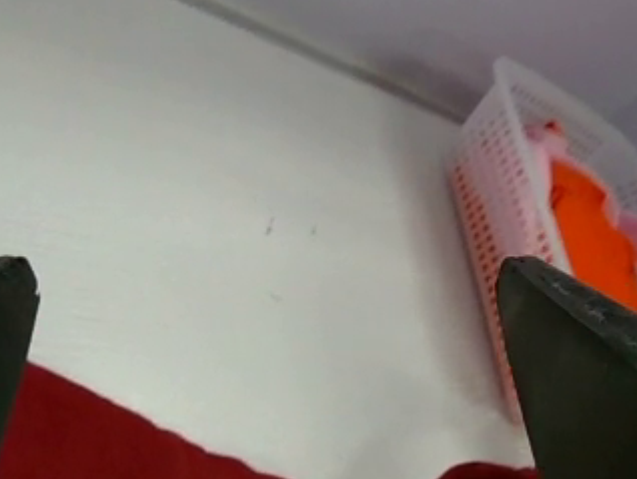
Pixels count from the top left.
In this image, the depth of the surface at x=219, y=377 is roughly 447mm.
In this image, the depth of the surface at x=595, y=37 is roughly 800mm.
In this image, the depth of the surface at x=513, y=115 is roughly 656mm.
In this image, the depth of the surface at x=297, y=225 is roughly 559mm.
